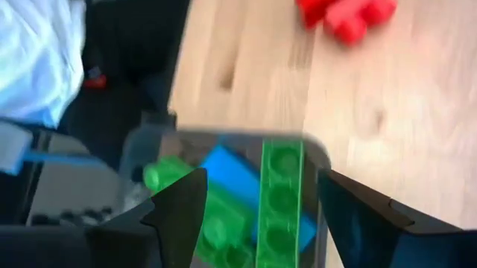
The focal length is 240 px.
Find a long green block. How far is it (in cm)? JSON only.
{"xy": [280, 201], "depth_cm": 19.1}
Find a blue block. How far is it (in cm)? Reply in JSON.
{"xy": [227, 173], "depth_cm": 24.3}
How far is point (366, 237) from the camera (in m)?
0.072
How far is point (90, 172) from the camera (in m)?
1.568
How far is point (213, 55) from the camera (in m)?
0.325
